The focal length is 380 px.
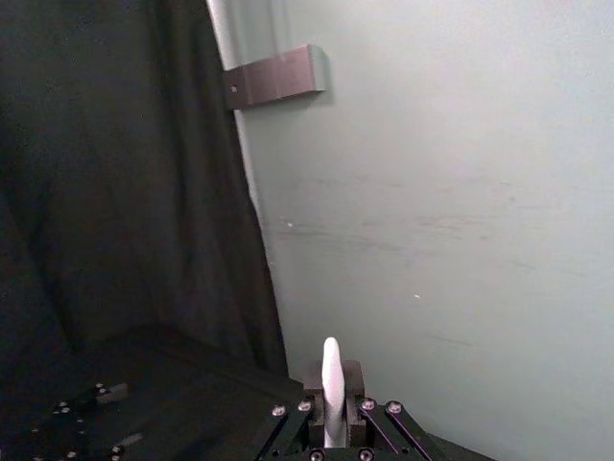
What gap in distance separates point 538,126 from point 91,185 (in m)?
0.818

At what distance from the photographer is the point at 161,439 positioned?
571 mm

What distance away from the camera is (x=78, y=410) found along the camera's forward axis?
1.473 feet

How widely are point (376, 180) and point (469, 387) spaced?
480 mm

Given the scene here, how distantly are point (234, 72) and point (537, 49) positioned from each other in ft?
1.879

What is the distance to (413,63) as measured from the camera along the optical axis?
2.087ft

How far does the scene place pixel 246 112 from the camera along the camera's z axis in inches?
34.85

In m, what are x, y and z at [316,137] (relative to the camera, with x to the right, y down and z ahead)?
(0.020, -0.196, 0.797)

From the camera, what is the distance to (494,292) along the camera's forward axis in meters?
0.689

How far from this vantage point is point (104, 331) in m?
0.827

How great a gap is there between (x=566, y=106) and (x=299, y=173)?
0.505 metres

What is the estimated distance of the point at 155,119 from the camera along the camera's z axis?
813mm

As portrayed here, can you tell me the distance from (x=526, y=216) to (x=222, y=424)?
1.925 feet

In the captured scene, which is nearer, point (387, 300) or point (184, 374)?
point (184, 374)

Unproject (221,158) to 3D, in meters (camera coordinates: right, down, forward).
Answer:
(-0.205, -0.173, 0.907)

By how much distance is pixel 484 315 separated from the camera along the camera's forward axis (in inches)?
28.15

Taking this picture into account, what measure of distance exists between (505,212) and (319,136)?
382mm

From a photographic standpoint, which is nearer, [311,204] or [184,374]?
[184,374]

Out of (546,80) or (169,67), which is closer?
(546,80)

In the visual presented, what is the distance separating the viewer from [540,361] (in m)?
0.683

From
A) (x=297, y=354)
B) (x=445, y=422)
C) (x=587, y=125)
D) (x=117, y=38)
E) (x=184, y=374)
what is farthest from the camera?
(x=297, y=354)

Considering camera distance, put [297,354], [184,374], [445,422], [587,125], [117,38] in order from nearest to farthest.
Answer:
[587,125] < [184,374] < [117,38] < [445,422] < [297,354]

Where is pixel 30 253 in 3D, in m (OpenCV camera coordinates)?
(-0.529, 0.042, 0.716)
